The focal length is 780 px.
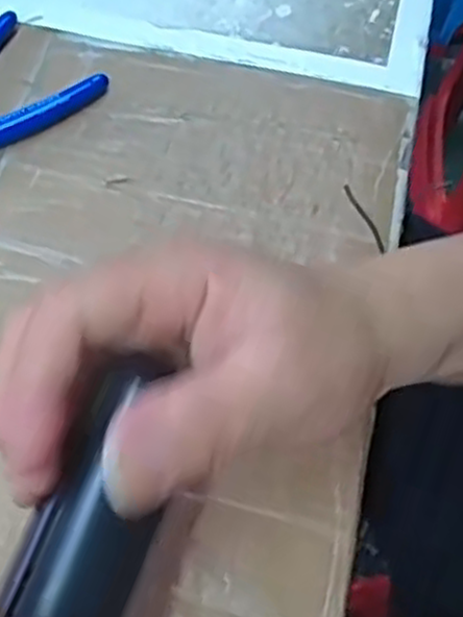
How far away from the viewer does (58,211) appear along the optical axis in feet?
1.239

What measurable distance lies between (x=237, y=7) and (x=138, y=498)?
332mm

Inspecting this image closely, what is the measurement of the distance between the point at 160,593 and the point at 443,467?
0.177 m

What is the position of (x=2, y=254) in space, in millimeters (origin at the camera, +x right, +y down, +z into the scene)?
(-110, -26, 366)

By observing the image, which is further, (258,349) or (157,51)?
(157,51)

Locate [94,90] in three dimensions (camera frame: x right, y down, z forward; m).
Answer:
(-0.072, -0.116, 0.400)

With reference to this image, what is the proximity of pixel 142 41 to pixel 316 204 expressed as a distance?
0.141 meters

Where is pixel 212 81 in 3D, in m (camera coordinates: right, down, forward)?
(-0.010, -0.124, 0.417)

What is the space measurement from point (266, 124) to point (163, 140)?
5.5cm

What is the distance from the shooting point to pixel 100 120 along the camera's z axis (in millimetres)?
400

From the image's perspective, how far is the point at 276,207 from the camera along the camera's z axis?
1.269ft

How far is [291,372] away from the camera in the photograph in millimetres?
222

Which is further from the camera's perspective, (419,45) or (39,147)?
(419,45)

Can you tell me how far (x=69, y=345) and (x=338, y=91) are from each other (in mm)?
264

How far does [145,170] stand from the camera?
0.389 m

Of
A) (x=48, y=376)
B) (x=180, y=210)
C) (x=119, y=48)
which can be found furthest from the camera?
(x=119, y=48)

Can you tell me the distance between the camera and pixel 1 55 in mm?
415

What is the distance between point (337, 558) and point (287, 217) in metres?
0.153

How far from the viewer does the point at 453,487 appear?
423mm

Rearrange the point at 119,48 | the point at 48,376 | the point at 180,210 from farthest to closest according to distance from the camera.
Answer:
the point at 119,48, the point at 180,210, the point at 48,376

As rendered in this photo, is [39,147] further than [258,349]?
Yes

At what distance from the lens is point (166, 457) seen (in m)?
0.200

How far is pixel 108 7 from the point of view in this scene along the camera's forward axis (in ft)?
1.439
